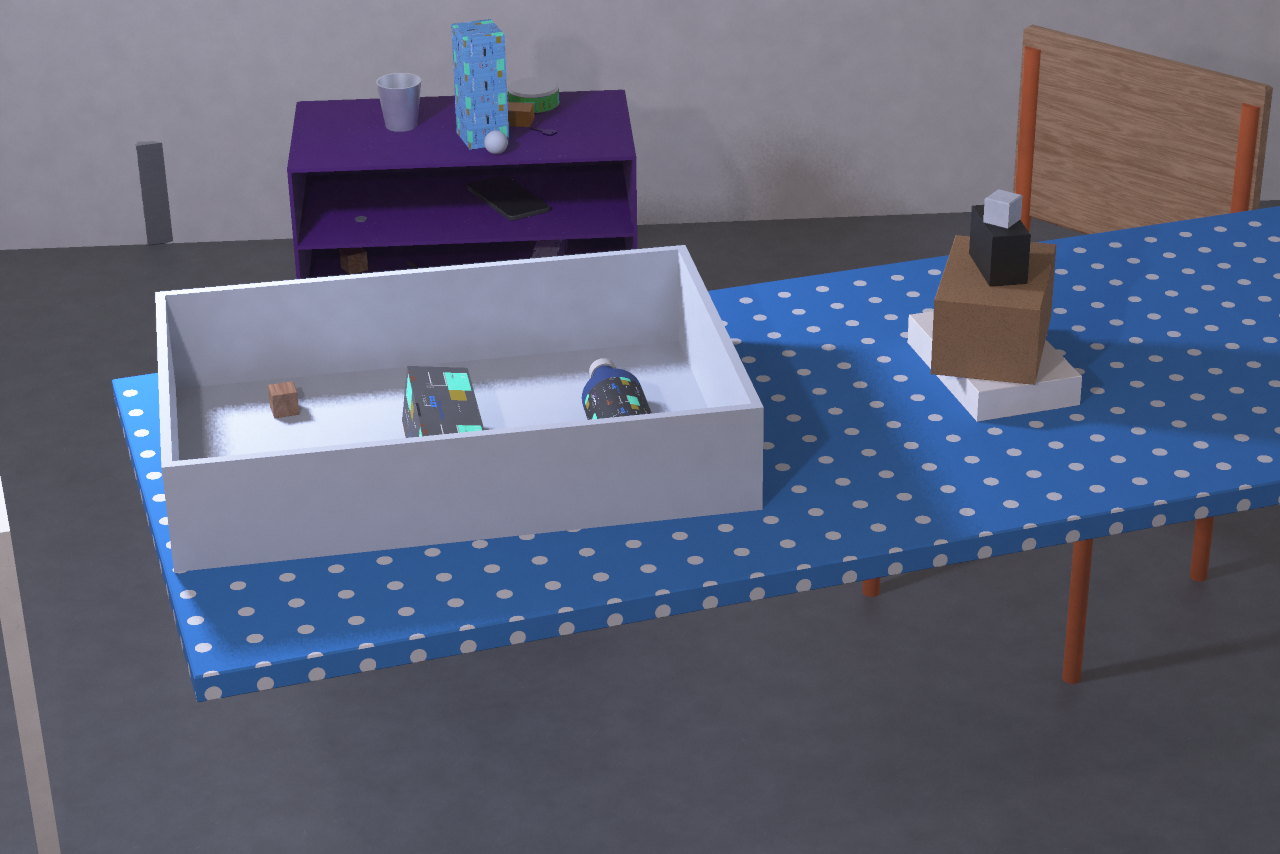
**Question:** From the camera, how far is the cube at pixel 1002,208? No need to be exact. Don't use digits.
**Answer:** two hundred seventy-one centimetres

**Question:** Camera-to-box at pixel 999,250 range? No need to be exact. Don't use digits.
**Answer:** two hundred seventy-one centimetres

**Question:** I'd like the distance from the camera to the point at 975,261. No need to be exact. Don't use digits.
**Answer:** two hundred seventy-eight centimetres

**Question:** What depth would a depth sensor at the camera report for the point at 439,317? No need to be exact. Don't use digits.
**Answer:** two hundred eighty-four centimetres

**Question:** Depth-wise, which is further back, the point at 626,490 or the point at 403,841?
**Answer:** the point at 403,841

**Question:** What's the range from the camera to the point at 211,111? No need to be exact. Don't use digits.
**Answer:** five hundred twelve centimetres

**Question:** I'd like the distance from the camera to the point at 598,307. No need to be exact. Don't use digits.
**Answer:** two hundred eighty-seven centimetres

**Question:** Where along the depth axis is the point at 988,293, counting from the camera? No need to be exact. Don't use digits.
**Answer:** two hundred seventy-two centimetres

